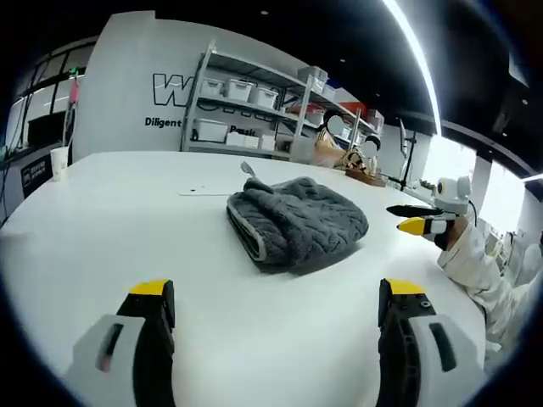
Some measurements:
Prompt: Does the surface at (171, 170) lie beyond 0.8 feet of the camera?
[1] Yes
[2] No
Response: 1

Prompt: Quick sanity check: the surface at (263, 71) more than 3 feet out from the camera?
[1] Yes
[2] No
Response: 1

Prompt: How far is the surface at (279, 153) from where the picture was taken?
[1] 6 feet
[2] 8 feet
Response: 2

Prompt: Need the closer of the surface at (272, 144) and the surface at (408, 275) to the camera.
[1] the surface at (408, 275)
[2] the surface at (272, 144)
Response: 1

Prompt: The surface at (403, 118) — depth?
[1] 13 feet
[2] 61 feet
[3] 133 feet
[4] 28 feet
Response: 1

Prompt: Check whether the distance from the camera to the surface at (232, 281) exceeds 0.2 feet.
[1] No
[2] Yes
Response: 2

